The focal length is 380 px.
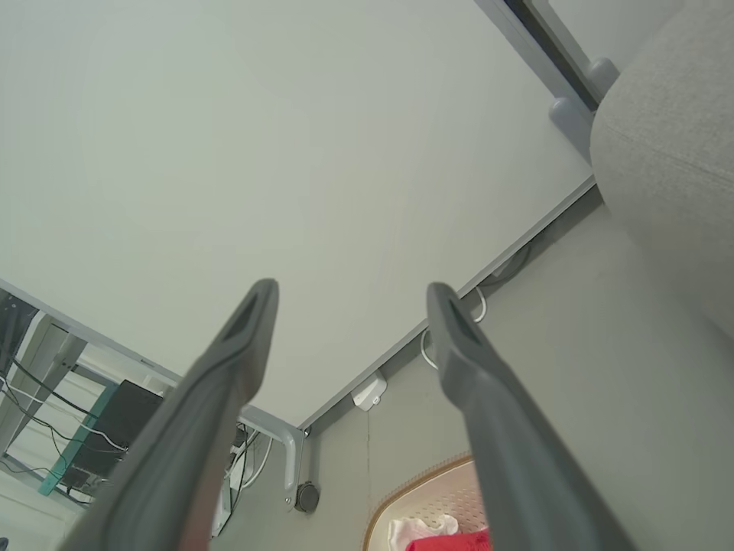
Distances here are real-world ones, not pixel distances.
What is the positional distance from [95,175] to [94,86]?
153 mm

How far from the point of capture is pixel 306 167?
0.663 meters

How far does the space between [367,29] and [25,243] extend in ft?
2.498

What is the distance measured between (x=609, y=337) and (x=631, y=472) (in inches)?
7.91

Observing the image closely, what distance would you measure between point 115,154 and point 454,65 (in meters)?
0.594

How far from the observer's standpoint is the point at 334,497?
2.850 feet

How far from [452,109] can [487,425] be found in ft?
2.137

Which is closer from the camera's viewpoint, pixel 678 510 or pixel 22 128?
pixel 678 510

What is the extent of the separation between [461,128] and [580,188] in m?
0.271

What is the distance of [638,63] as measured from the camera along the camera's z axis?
1.140ft

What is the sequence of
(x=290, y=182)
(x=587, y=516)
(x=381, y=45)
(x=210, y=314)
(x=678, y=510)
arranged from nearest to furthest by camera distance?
(x=587, y=516) < (x=678, y=510) < (x=381, y=45) < (x=290, y=182) < (x=210, y=314)

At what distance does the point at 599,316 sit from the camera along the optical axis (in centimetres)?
62.2

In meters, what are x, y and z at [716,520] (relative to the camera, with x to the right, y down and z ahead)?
(0.369, 0.259, 0.379)

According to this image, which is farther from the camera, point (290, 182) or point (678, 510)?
point (290, 182)

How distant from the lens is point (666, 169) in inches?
10.92

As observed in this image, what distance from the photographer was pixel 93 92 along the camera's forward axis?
1.890 ft

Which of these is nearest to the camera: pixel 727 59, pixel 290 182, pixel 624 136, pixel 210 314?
pixel 727 59

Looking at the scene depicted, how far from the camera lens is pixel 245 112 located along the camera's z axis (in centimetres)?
60.9

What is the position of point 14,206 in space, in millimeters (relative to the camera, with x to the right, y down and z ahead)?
(-664, -130, 661)

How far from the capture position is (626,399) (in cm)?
52.0

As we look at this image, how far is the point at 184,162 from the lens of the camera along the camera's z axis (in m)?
0.644

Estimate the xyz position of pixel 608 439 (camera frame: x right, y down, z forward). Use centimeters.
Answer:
(32.8, 22.3, 50.8)
